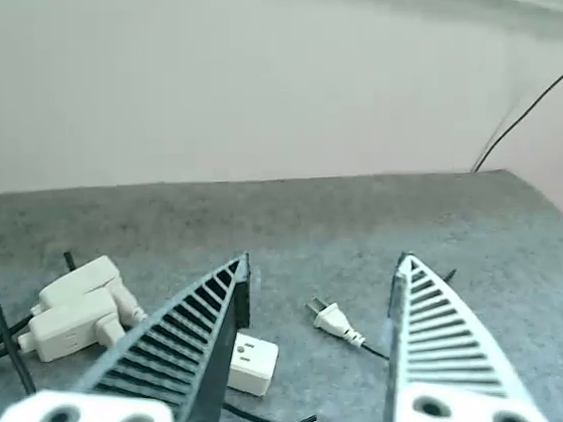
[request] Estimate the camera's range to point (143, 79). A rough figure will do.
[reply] Point (143, 79) sits 447 millimeters from the camera.
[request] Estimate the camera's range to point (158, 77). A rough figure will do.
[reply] Point (158, 77) sits 450 millimeters from the camera.
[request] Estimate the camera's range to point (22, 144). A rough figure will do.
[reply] Point (22, 144) sits 455 millimeters from the camera.
